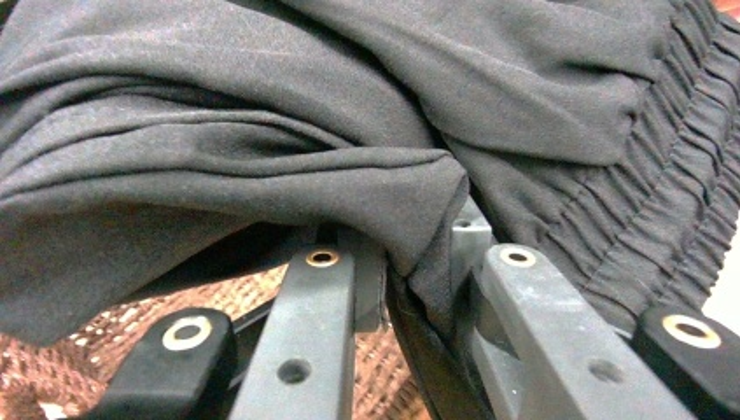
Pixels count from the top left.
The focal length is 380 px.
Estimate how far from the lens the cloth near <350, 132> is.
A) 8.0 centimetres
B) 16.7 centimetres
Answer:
A)
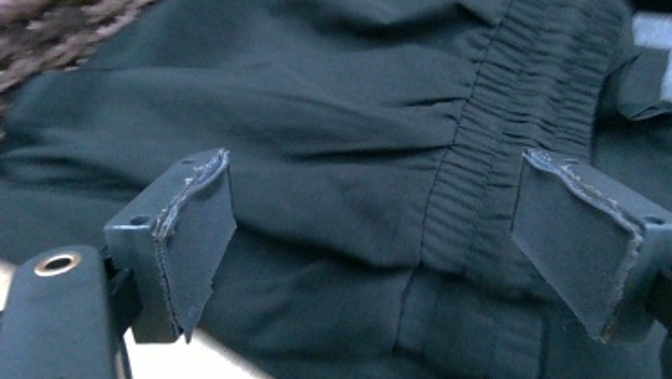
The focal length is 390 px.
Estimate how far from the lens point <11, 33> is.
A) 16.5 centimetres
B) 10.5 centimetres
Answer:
A)
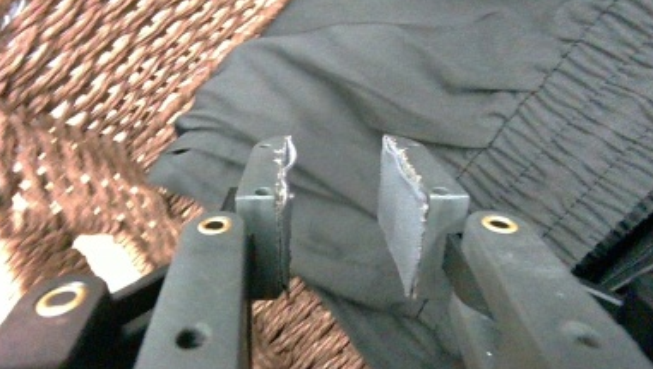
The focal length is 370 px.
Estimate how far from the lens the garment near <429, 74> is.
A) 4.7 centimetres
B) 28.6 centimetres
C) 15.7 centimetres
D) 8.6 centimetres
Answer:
C)
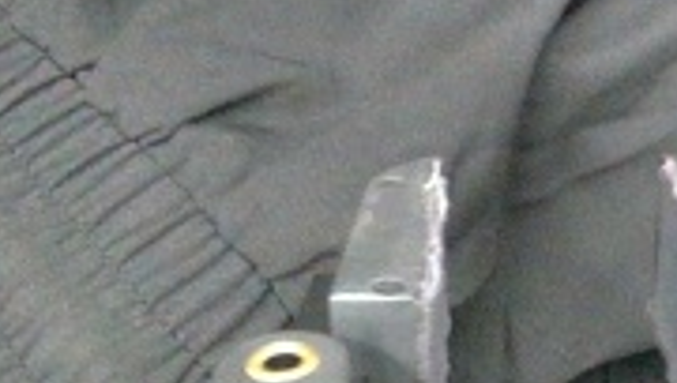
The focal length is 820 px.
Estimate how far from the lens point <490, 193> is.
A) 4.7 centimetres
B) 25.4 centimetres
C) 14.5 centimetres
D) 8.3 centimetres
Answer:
C)
